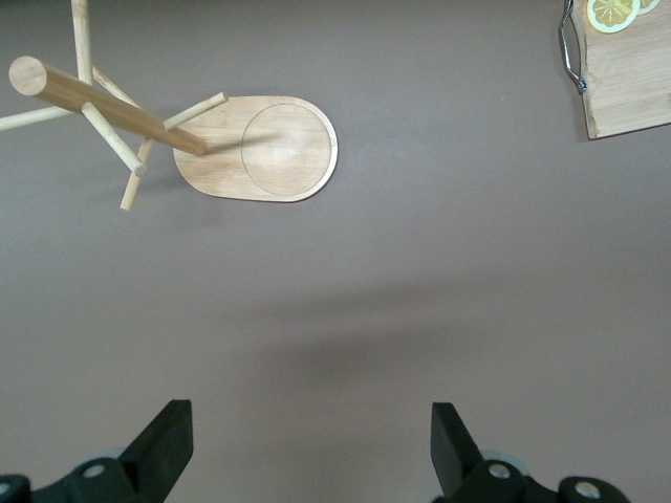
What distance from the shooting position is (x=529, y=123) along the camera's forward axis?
1.716 feet

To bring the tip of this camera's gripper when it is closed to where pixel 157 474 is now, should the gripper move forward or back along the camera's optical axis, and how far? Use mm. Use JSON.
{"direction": "back", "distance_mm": 42}

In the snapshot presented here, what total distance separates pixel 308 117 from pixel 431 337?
337mm

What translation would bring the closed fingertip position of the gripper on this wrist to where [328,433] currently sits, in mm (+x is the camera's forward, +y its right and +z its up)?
(417, -4, -192)

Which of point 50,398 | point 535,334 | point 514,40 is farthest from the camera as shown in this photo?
point 50,398

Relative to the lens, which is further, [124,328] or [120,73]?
[124,328]

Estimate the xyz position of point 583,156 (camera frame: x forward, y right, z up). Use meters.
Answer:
(0.525, 0.319, 0.130)

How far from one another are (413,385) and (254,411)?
0.23 metres

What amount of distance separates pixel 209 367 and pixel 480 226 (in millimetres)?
424

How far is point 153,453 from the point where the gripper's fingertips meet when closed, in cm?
6.4

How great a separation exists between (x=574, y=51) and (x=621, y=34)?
0.170 ft

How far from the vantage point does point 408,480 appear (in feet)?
1.92

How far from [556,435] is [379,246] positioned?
36.7 centimetres

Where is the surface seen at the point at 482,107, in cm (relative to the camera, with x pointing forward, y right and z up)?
(52.3, 18.7, 19.2)

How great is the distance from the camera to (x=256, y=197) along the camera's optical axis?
0.54m

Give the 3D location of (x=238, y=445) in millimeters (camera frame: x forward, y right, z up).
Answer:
(589, -146, -277)

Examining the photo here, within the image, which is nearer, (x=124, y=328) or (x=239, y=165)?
(x=239, y=165)

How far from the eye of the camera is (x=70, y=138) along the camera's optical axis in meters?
0.55

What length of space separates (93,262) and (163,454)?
0.53 metres

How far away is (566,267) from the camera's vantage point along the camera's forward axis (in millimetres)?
542

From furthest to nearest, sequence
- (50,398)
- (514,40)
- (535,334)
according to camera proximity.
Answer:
1. (50,398)
2. (535,334)
3. (514,40)

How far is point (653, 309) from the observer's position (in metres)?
0.55

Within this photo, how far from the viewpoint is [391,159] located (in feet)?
1.76

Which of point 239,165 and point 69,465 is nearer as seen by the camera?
point 239,165

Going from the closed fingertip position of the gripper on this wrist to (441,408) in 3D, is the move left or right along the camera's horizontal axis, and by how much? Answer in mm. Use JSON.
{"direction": "right", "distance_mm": 47}

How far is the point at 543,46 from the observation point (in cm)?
51.2

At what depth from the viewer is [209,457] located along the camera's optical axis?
592 millimetres
